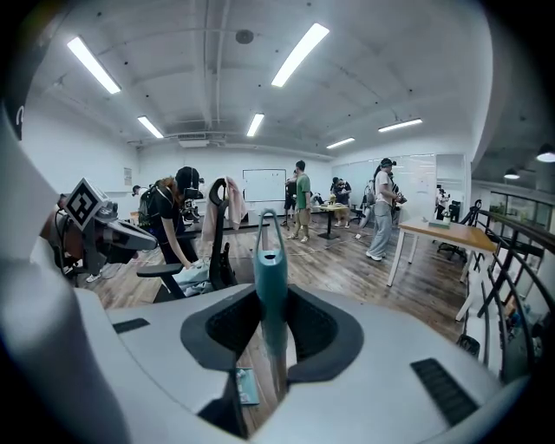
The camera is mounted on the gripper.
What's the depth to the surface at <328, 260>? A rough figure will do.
about 6ft

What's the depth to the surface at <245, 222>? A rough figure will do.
about 4ft

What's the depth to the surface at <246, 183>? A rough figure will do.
about 12ft

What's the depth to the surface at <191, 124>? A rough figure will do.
about 11ft

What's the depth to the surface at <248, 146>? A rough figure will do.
about 14ft

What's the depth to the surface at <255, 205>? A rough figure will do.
about 16ft

